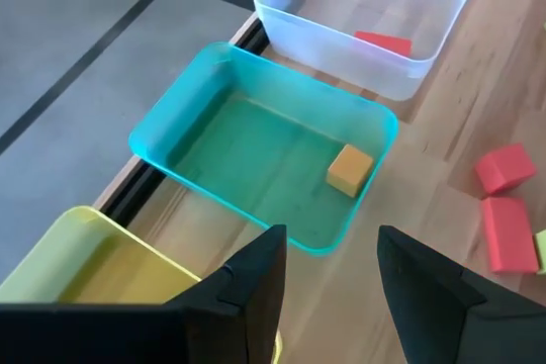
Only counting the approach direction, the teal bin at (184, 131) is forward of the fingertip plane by 0.210m.
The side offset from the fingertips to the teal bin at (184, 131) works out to 0.127m left.
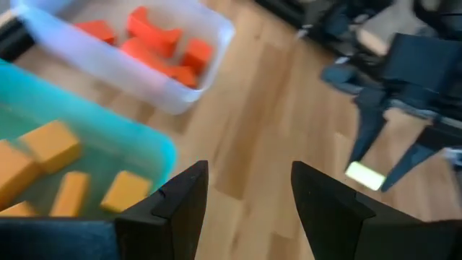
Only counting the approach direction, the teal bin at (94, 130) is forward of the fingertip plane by 0.110m.
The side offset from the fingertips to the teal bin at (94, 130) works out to 0.141m left.
